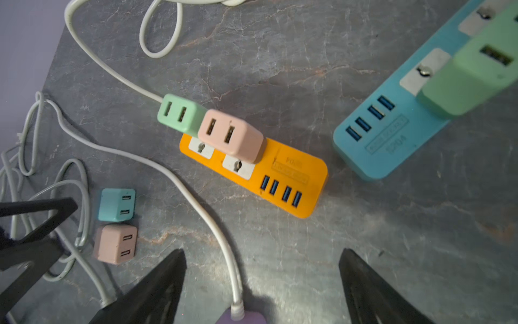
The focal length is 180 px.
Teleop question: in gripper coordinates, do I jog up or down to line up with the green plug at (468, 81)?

up

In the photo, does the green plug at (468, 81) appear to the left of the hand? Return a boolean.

false

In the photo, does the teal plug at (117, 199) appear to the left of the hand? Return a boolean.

true

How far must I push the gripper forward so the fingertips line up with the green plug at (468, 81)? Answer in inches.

around 1.3 in

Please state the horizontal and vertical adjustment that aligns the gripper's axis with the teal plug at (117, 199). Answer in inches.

left: 7.5 in, down: 2.8 in

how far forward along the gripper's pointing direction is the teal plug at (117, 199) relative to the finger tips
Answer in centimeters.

around 13.4 cm

